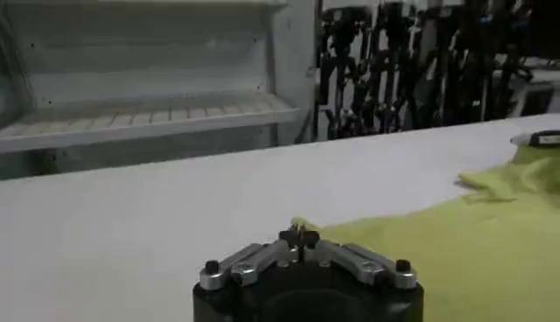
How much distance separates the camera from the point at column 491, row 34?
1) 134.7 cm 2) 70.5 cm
1)
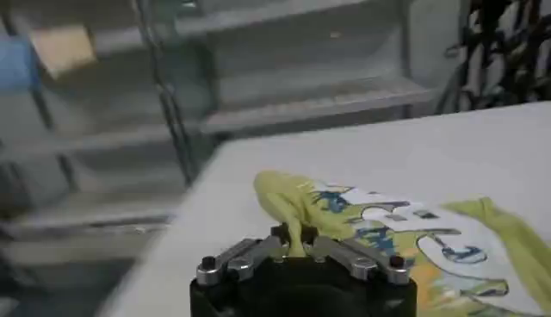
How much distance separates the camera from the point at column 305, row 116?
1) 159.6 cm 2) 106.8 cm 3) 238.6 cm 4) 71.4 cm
2)
